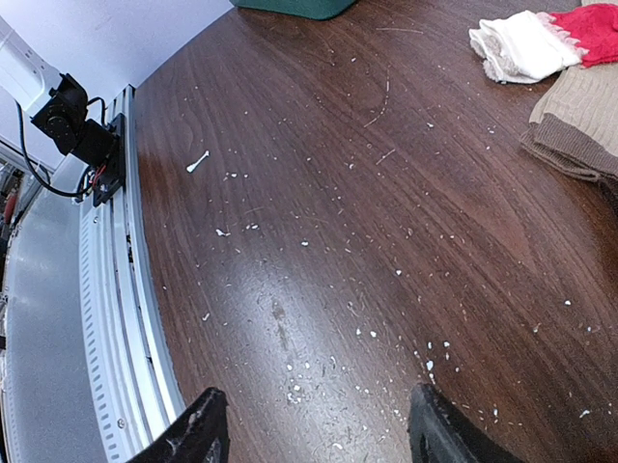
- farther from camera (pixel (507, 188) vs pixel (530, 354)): Pixel (507, 188).
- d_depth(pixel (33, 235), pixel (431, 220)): 32cm.
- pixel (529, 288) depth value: 16cm.
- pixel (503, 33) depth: 21cm.
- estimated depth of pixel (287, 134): 29cm.
